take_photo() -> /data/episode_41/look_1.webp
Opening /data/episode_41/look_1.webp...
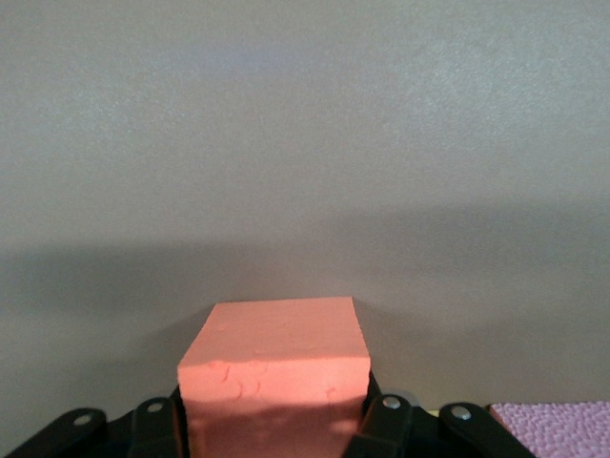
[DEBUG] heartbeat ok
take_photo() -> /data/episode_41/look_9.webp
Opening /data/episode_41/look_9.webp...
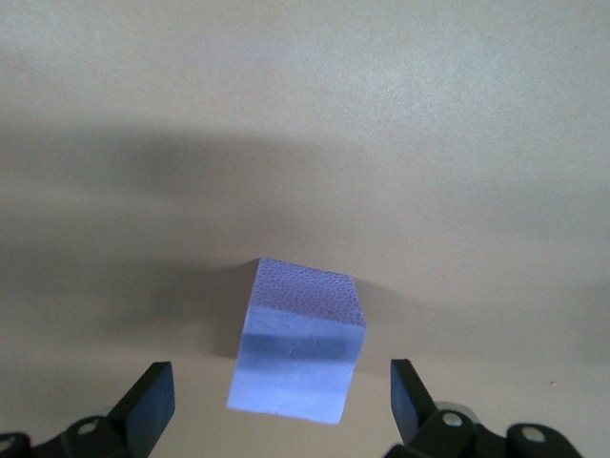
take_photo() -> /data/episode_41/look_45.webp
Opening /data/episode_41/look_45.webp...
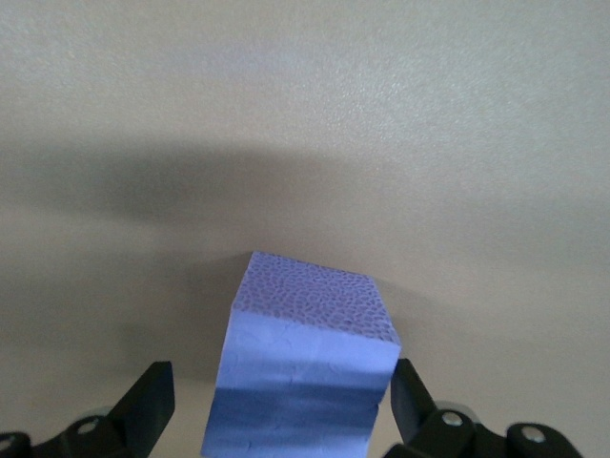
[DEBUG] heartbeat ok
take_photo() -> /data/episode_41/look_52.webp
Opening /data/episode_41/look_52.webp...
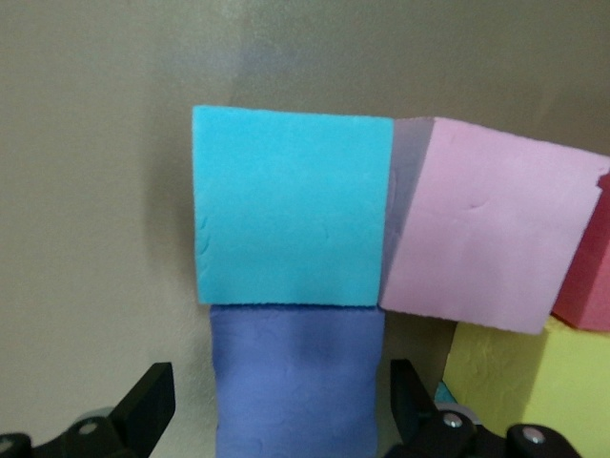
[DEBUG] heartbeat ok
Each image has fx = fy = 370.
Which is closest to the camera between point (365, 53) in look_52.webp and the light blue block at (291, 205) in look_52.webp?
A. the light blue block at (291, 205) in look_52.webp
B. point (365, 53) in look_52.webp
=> A
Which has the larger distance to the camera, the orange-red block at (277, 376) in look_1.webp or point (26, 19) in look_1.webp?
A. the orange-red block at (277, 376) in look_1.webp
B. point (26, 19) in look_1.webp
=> B
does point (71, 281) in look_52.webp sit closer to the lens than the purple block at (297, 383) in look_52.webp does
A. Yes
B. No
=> B
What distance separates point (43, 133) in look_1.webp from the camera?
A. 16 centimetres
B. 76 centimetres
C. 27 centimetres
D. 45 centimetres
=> A
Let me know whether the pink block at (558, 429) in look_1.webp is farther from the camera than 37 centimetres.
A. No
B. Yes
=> A
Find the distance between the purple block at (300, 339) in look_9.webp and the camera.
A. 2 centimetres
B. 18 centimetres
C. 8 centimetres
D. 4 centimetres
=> B
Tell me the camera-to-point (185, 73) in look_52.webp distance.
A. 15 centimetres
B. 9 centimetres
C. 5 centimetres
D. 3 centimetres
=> A
